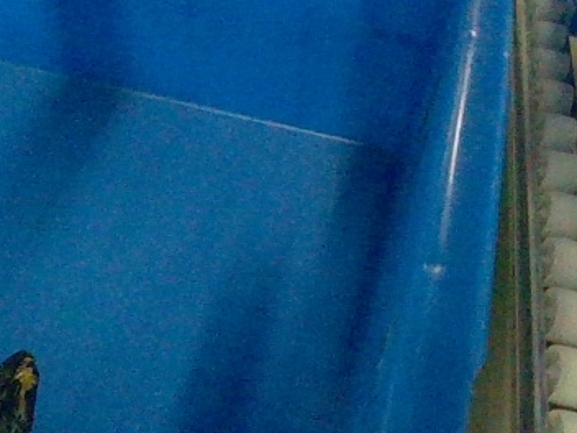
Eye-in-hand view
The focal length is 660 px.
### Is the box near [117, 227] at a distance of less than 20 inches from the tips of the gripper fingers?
Yep

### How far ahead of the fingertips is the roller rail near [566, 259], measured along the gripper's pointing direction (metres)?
Approximately 0.227 metres

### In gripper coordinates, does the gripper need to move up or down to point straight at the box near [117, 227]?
Down

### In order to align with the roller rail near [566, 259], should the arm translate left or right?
Right

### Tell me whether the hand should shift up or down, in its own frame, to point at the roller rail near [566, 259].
Down

